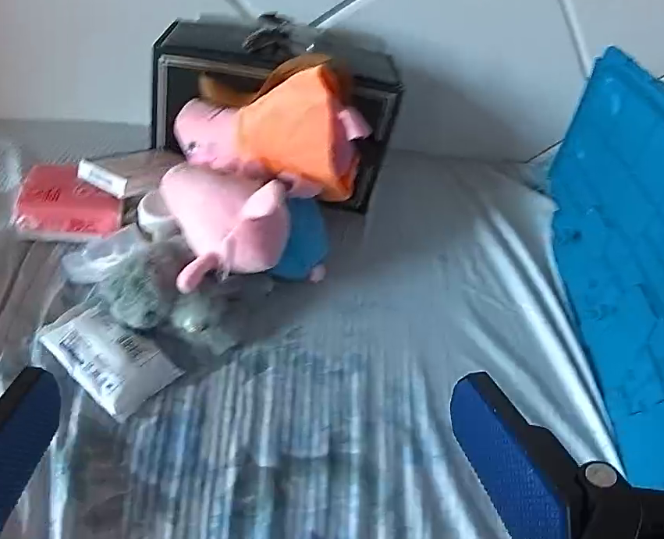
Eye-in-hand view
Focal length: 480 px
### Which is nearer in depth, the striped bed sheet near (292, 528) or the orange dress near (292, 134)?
The striped bed sheet.

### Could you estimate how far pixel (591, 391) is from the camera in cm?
About 46.7 centimeters.

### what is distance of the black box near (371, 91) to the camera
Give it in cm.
About 48.4 centimeters.

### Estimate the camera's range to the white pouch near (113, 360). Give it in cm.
About 35.2 centimeters.

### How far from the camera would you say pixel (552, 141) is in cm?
About 76.4 centimeters.

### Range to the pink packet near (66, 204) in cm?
About 42.4 centimeters.

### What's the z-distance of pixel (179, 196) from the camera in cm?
About 37.9 centimeters.

